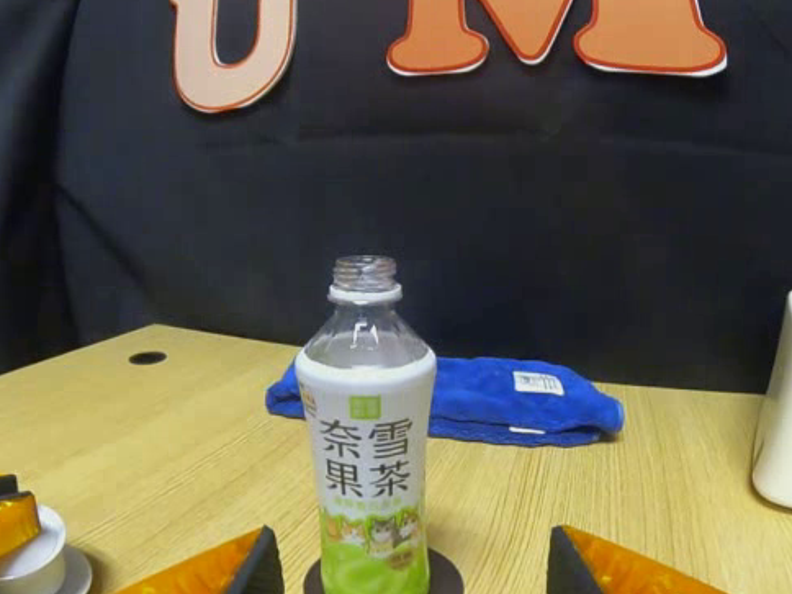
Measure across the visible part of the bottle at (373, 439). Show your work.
Physical size ≈ 4.5 cm
Endpoints: (310, 439), (427, 439)
Apparent size = 427 - 310 = 117 px
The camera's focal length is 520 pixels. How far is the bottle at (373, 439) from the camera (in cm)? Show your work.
Distance = focal length × physical size / apparent size = 520 × 4.5 / 117 = 20.0 cm
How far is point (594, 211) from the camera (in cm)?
44.2
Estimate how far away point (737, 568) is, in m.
0.228
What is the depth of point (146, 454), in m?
0.384
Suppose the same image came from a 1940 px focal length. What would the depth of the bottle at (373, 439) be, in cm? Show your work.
Distance = focal length × physical size / apparent size = 1940 × 4.5 / 117 = 74.6 cm
